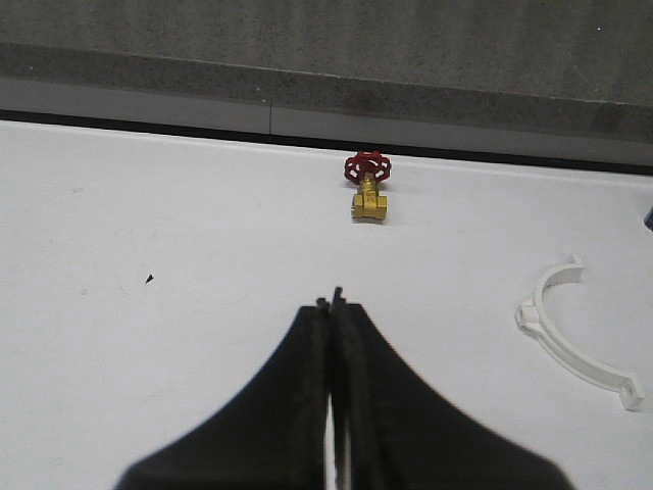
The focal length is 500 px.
Checking the spot at 262,65 against the spot at 333,274, the one with less depth is the spot at 333,274.
The distance from the camera to the spot at 583,257 is 51.2 centimeters.
The spot at 42,413 and the spot at 60,270 are 13.5 centimeters apart.
Measured point to point, the spot at 333,274 and the spot at 468,314 are 12.5 centimeters apart.
As far as I can tell, the spot at 250,213 is 51.4 centimeters from the camera.
